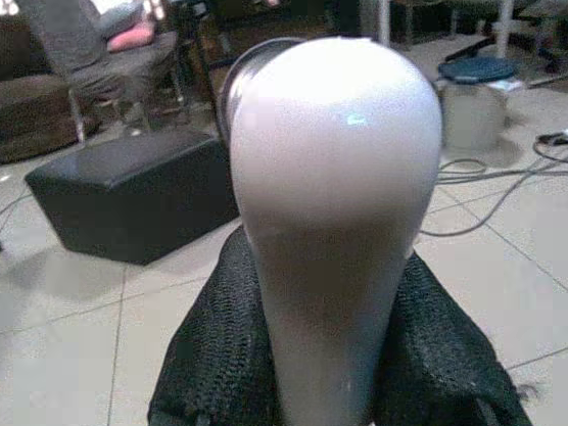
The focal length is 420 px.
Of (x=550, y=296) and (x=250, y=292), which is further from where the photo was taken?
(x=550, y=296)

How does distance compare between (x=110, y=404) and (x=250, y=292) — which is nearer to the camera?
(x=250, y=292)

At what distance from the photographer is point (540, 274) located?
3.126 feet

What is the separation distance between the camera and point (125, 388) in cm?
87.1

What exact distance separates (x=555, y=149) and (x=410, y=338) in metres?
1.57

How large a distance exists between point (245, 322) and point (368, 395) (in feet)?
0.08

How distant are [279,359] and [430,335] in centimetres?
2.2

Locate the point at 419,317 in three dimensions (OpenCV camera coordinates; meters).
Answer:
(0.020, 0.016, 0.063)

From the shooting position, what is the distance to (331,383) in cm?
6.2

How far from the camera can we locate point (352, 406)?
0.220ft

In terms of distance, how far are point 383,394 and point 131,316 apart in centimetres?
106.6

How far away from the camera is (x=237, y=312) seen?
6.1 centimetres

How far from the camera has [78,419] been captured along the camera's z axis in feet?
2.73

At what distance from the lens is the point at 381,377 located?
0.219ft

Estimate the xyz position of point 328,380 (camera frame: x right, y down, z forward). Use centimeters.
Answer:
(0.7, 2.5, 6.1)

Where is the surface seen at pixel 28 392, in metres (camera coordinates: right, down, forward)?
(-0.556, 0.391, 0.893)

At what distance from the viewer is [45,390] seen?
892mm

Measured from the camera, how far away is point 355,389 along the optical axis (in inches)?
2.53

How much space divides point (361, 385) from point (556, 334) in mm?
969

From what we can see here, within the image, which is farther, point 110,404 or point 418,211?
point 110,404

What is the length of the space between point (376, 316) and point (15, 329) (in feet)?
4.10
